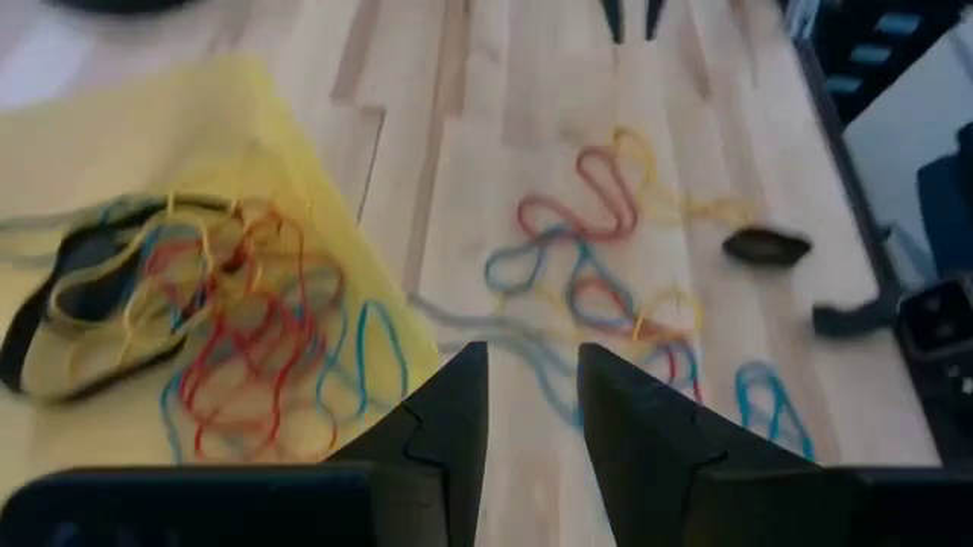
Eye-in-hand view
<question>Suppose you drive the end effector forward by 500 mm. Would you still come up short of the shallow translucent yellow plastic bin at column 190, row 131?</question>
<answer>no</answer>
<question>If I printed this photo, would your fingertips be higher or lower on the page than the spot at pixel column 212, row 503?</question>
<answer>In the photo, the fingertips appear higher than the spot at pixel column 212, row 503.</answer>
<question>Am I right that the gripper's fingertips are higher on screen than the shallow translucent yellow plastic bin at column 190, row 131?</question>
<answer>No.</answer>
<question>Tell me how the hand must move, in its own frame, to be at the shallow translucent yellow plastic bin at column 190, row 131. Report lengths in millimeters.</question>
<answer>Move 217 mm left, 36 mm up and 252 mm forward.</answer>
